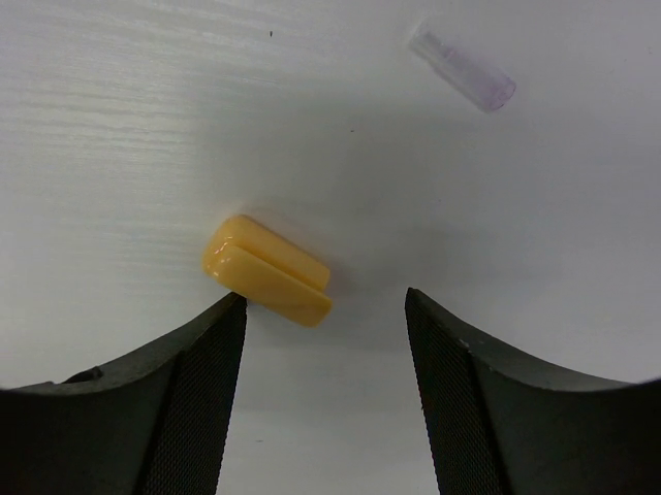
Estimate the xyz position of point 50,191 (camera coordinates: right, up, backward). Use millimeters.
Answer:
(-89, 18, -127)

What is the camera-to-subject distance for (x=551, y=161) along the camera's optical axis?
0.451ft

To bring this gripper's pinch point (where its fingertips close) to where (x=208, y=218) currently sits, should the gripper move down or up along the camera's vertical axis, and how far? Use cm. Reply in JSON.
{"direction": "up", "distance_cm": 3.1}

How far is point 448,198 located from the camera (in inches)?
5.53

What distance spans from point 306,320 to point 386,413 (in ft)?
0.255

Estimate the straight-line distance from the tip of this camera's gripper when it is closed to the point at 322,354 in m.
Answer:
0.031

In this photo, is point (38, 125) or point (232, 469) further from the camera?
point (232, 469)

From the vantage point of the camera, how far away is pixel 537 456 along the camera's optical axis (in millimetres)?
60

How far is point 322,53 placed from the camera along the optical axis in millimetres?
116

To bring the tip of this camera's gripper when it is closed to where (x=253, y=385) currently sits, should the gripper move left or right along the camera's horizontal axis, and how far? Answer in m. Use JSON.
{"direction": "left", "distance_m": 0.030}

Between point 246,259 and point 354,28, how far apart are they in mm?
75

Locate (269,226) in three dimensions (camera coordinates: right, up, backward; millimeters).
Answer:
(-21, 8, -140)

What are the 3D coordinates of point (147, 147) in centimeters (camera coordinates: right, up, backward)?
(-5.6, 3.1, -12.4)

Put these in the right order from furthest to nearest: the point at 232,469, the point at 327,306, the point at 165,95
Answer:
the point at 232,469
the point at 327,306
the point at 165,95

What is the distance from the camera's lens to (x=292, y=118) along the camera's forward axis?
123mm

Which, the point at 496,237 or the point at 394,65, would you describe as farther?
the point at 496,237

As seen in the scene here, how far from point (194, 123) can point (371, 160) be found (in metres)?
0.056

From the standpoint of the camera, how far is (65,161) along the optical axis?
4.86 inches

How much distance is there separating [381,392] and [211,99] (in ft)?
0.457

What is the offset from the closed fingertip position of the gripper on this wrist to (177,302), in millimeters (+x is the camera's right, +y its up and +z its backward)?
(-55, 0, -2)

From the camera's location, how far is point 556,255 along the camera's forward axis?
156mm

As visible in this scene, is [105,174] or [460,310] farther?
[460,310]

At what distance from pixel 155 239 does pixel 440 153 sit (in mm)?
100

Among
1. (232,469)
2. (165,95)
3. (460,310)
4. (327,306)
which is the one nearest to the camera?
(165,95)

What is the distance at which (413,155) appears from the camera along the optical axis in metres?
0.132

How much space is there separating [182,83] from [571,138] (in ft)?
0.413

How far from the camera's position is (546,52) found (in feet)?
0.397
